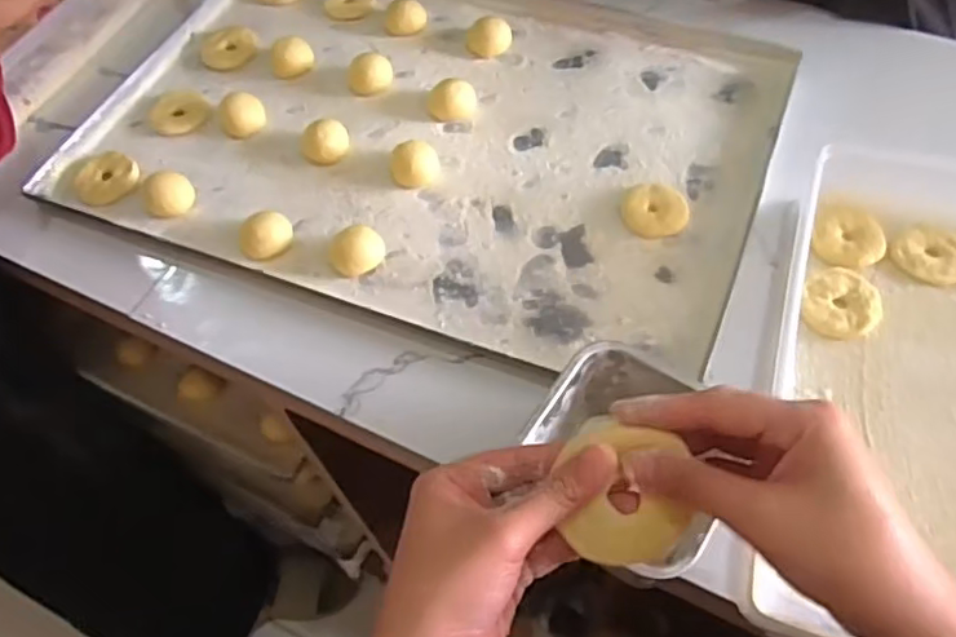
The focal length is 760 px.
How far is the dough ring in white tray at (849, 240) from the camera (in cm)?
61.2
